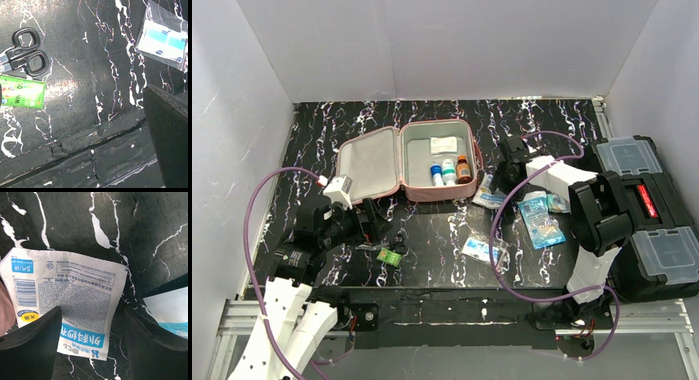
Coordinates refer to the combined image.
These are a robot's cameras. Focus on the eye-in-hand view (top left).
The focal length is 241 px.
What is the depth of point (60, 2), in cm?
32.6
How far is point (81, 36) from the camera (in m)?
0.34
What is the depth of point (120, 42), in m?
0.38
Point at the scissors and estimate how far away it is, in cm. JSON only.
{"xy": [5, 60], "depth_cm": 29.0}
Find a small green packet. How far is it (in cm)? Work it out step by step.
Position in the image: (22, 91)
Edges: (19, 106), (22, 78)
Size in pixels = √((22 − 19)² + (106 − 78)²) = 28 px
Actual size ≈ 3.4 cm
Depth = focal length × actual size ÷ size in pixels = 241 × 3.4 ÷ 28 = 29.3 cm
